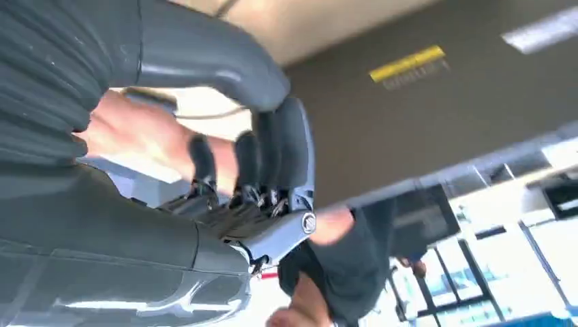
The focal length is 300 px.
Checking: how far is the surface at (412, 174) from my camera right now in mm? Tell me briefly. Roughly 220 mm from the viewpoint.
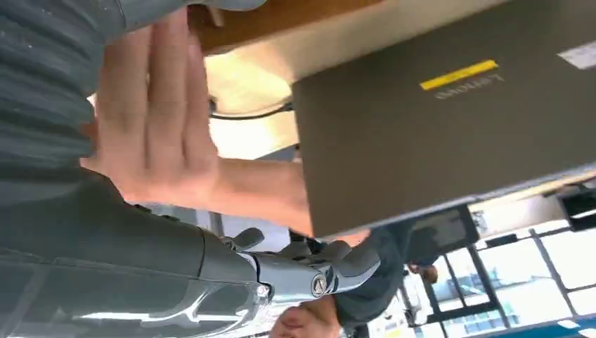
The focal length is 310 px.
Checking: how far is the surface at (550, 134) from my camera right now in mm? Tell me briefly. Roughly 239 mm from the viewpoint.
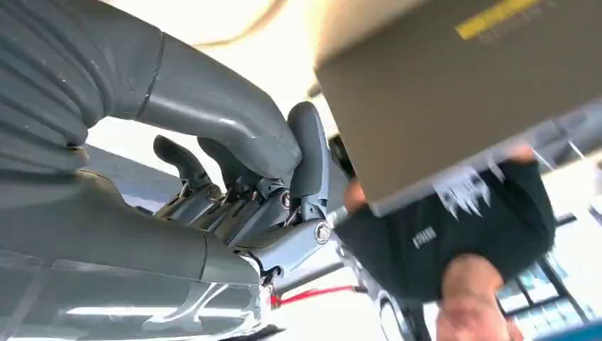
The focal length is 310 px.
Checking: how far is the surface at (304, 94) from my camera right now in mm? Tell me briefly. Roughly 460 mm from the viewpoint.
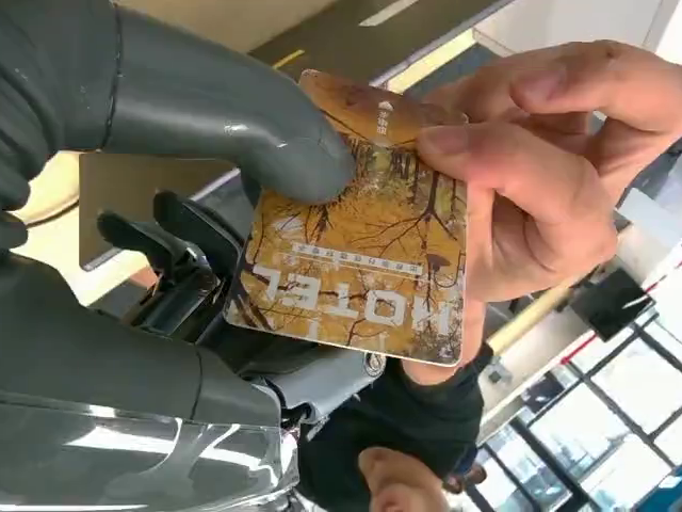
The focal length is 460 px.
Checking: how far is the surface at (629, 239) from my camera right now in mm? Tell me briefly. Roughly 2972 mm from the viewpoint.
